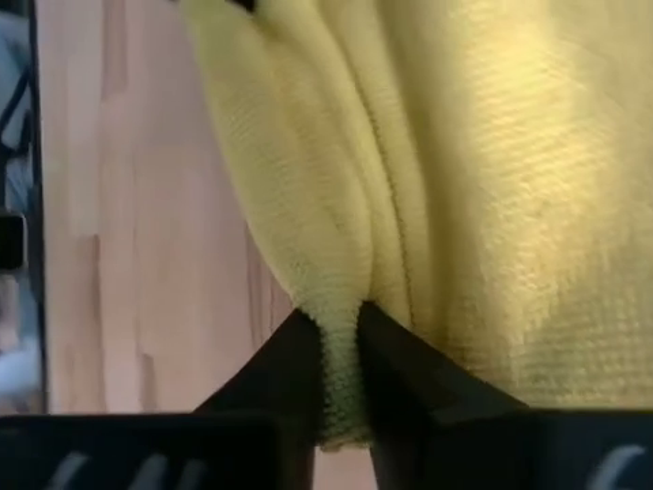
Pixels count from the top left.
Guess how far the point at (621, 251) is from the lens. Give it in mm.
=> The depth is 84 mm.
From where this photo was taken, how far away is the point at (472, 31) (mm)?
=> It's roughly 93 mm from the lens.
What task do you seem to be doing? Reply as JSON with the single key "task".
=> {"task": "gripping the edge of a cloth, perhaps to fold or move it"}
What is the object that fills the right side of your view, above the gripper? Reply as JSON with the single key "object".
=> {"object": "a textured cloth, likely a towel"}
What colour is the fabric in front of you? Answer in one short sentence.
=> The fabric is yellow.
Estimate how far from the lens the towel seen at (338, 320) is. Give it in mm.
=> That's 93 mm.
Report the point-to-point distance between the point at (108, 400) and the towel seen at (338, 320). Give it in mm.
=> The distance is about 170 mm.
